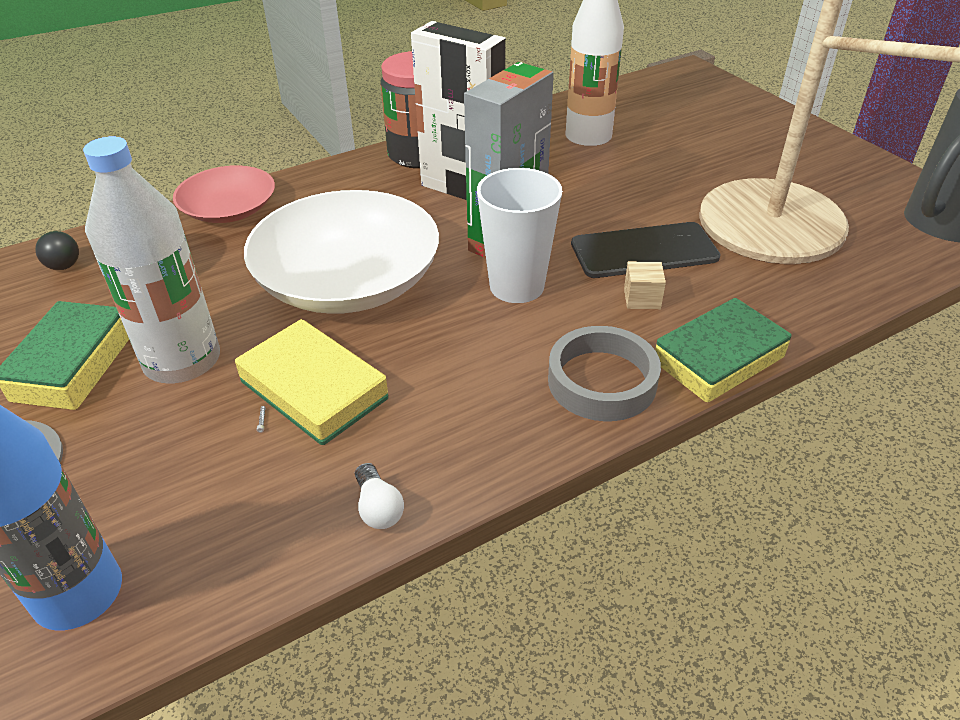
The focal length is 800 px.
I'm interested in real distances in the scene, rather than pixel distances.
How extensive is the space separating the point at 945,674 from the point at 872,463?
448 mm

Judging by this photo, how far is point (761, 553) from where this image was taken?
58.30 inches

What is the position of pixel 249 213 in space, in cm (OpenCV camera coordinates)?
(-25.2, -16.0, 87.1)

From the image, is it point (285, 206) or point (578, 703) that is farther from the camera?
point (578, 703)

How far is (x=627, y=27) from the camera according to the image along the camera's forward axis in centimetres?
339.3

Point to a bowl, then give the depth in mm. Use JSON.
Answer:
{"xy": [224, 193], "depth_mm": 927}

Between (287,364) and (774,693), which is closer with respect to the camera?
(287,364)

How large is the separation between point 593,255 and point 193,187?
0.464 metres

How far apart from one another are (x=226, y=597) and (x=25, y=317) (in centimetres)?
40.3

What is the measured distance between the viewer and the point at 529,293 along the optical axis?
77.2 centimetres

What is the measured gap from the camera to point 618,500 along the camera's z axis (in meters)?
1.573

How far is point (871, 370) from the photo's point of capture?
6.024ft

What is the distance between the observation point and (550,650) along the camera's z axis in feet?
4.416

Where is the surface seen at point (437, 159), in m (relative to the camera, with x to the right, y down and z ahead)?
(-0.048, -0.227, 0.904)

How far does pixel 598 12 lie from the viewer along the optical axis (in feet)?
2.975

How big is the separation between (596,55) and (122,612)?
758mm

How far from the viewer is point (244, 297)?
79.0cm

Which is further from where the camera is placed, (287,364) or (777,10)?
(777,10)
